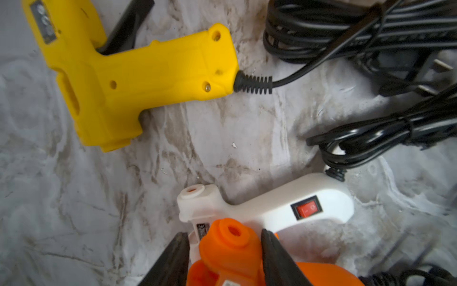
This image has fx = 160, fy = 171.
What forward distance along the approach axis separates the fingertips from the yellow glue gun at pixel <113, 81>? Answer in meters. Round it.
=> ~0.04 meters
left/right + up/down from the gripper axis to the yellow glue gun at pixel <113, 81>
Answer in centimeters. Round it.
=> left by 7 centimeters and up by 8 centimeters
